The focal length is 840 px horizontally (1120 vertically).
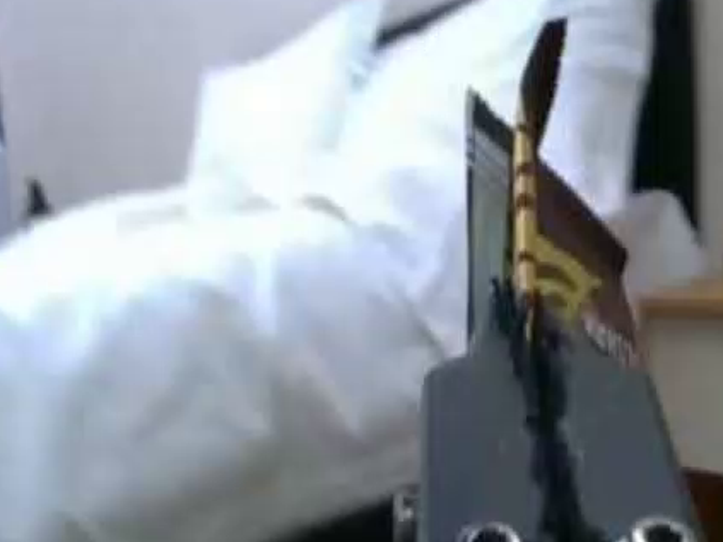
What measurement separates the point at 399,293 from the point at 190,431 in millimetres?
257

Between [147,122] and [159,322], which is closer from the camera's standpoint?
[159,322]

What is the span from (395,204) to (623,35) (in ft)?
1.772

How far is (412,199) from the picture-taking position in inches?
36.47

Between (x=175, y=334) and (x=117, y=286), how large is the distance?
58 millimetres

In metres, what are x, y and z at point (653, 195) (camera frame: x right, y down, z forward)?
(0.456, -0.088, 1.268)

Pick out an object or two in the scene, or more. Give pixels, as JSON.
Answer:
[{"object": "wrapper", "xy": [549, 224]}]

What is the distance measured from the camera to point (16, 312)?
0.692m

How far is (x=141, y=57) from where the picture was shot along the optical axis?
3.024m

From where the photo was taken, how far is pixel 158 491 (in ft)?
2.336

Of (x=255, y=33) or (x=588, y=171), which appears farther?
(x=255, y=33)

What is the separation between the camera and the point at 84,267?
0.761m

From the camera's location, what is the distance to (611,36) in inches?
49.66

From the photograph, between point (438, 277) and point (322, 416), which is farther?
point (438, 277)

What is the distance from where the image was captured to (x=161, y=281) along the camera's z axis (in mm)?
768

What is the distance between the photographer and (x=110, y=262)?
30.36 inches

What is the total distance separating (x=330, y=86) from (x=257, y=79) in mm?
358

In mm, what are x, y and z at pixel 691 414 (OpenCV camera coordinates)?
(405, 132, 980)
